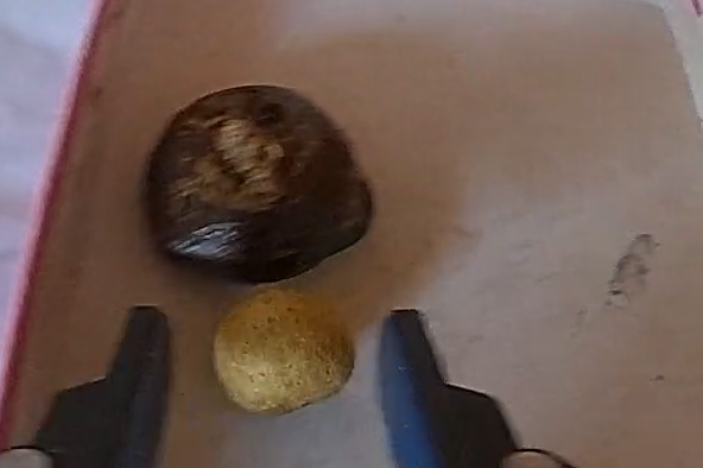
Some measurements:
**Question:** I'd like to know the width of the dark fruit near (253, 185). Measure in centimetres. No need to be exact.
**Answer:** 5 centimeters

**Question:** Quick check: width of the small yellow fruit near (279, 351) in centimetres? No need to be exact.
**Answer:** 3 centimeters

**Question:** How far is the pink-rimmed tray near (537, 73) located from the dark fruit near (253, 185) in centimetres? No need to be exact.
**Answer:** 11 centimeters

**Question:** whats closer to the camera the dark fruit near (253, 185) or the pink-rimmed tray
**Answer:** the dark fruit

